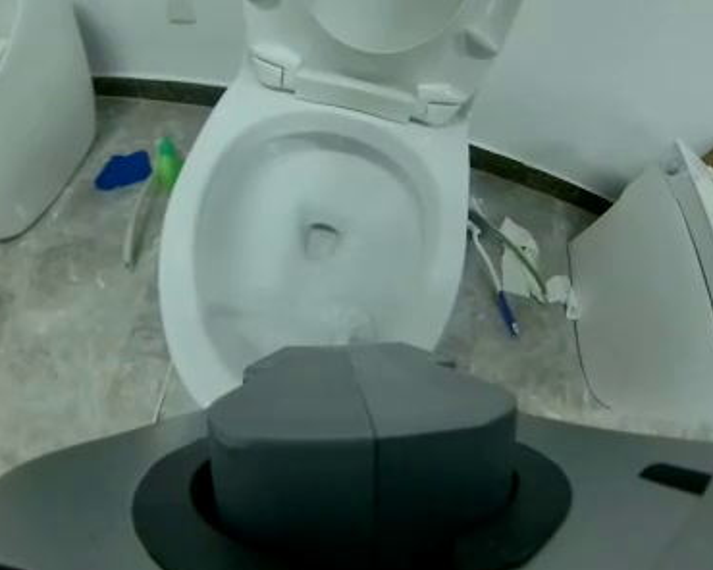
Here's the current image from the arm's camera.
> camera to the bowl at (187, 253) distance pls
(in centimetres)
26.1 centimetres
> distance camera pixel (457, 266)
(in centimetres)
32.7 centimetres
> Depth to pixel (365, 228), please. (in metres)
0.532 metres
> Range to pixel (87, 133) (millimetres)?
640 millimetres
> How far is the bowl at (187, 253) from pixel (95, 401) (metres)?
0.567 metres
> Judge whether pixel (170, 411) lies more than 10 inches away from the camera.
yes
